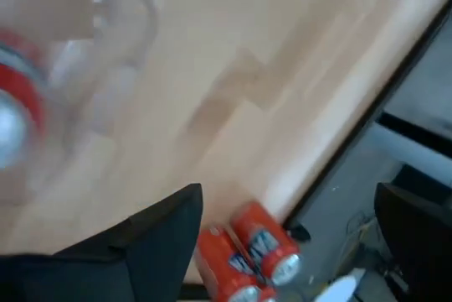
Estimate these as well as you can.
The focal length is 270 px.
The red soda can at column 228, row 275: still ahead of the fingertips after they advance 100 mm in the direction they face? yes
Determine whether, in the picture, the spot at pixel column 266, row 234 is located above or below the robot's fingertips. below
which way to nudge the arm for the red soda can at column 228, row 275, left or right left
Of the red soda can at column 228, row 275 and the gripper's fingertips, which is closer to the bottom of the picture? the red soda can at column 228, row 275
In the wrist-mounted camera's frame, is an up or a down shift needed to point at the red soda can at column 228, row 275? down
